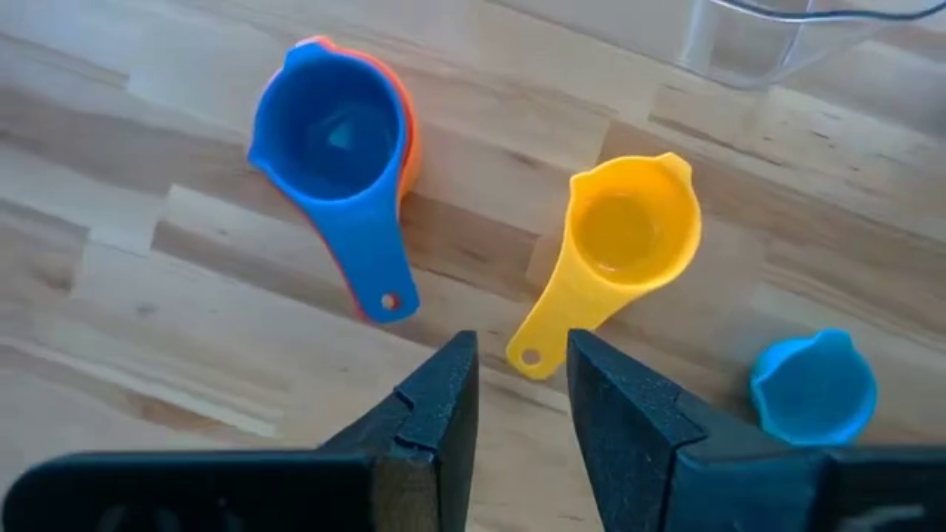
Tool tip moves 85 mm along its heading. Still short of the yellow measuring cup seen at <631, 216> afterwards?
Yep
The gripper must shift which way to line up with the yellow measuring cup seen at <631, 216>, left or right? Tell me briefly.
Easy: right.
